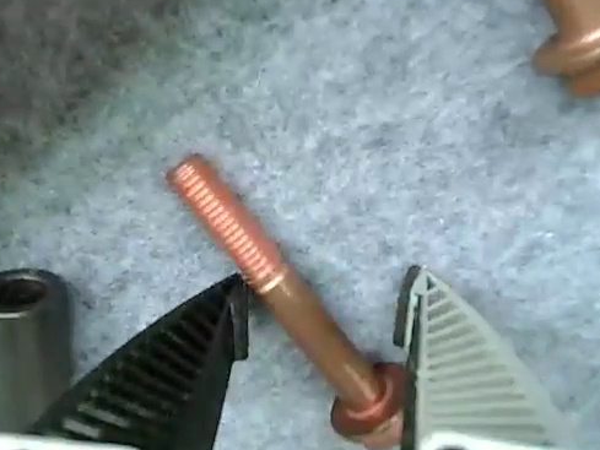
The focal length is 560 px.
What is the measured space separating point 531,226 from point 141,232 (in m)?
0.092

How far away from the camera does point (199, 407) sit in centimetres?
9.8

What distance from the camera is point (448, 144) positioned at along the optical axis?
0.124m

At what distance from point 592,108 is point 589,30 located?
0.020m

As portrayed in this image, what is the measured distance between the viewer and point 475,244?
13.6 cm

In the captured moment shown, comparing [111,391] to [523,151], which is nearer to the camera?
[111,391]

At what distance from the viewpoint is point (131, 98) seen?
0.385 ft

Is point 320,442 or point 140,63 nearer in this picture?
point 140,63

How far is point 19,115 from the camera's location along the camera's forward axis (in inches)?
4.64

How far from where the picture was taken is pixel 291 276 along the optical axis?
0.131 meters

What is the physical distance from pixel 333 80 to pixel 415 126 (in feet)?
0.069

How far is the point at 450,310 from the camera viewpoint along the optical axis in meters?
0.113

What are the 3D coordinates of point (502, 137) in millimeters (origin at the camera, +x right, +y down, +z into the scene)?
(44, -19, 124)

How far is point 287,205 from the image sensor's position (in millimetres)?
130

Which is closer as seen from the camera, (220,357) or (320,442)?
(220,357)

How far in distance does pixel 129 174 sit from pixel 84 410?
57mm

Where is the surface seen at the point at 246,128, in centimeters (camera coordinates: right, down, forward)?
(-1.2, -2.1, 12.2)

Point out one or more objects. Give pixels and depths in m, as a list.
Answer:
- copper bolt [287,297]: 0.130 m
